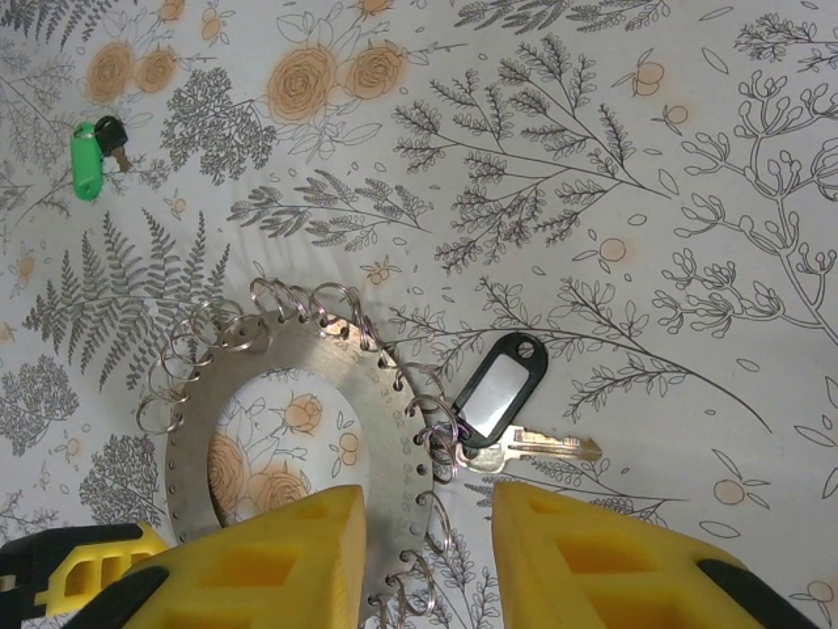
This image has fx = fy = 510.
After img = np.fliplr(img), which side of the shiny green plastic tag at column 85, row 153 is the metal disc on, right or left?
Left
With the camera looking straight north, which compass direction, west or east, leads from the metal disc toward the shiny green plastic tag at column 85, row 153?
West
